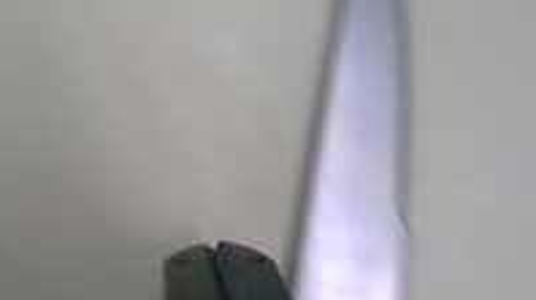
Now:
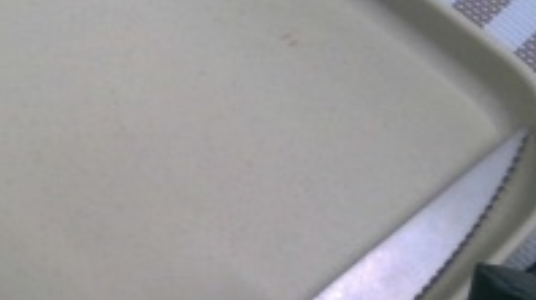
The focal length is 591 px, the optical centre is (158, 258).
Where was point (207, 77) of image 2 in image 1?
out of view
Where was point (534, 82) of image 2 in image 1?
out of view
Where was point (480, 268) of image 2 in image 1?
on the gripper
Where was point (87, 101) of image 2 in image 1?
out of view
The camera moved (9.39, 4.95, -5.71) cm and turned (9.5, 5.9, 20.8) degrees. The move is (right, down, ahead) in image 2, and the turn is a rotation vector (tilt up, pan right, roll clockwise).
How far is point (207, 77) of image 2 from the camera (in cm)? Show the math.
Same point in image 1: out of view, so can't triangulate
Depth by eye ≈ 17.4 cm
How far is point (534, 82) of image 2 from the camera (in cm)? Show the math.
Same point in image 1: out of view, so can't triangulate
Depth by eye ≈ 15.2 cm
